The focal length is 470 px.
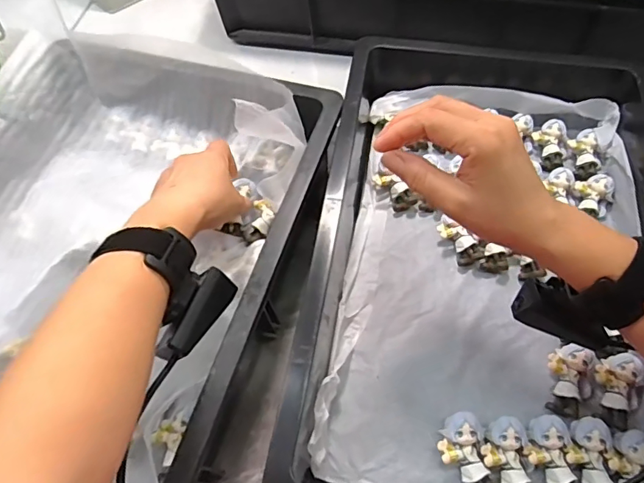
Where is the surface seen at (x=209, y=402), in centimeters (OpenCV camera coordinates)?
(-7.2, 10.6, 32.3)

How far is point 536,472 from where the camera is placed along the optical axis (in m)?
0.348

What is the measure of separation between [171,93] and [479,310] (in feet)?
1.224

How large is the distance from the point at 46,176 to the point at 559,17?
0.553m

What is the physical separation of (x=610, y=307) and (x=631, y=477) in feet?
0.493

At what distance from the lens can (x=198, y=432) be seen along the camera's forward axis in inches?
12.41

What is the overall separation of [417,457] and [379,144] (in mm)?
249

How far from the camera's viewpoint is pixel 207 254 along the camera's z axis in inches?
17.85

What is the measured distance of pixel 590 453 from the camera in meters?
0.333

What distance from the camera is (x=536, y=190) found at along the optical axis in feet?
0.919

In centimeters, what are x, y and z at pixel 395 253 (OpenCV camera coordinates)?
(7.5, 1.2, 46.1)

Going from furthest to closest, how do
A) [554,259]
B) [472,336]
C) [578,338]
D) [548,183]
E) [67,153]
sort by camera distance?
[67,153] → [548,183] → [472,336] → [578,338] → [554,259]

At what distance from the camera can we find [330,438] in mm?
381

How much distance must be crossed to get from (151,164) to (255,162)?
0.103 metres

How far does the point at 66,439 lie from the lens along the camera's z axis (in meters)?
0.233

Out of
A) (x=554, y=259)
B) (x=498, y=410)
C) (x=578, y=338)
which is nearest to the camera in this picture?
(x=554, y=259)

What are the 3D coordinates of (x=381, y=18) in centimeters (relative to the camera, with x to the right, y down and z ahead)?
(7.2, -26.1, 54.3)

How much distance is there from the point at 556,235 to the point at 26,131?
0.473 m

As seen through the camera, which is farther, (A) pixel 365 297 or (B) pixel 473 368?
(A) pixel 365 297

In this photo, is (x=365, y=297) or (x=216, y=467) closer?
(x=216, y=467)

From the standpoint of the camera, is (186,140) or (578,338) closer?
(578,338)

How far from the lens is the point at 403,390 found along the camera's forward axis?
39.5cm

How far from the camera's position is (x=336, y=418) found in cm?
39.1
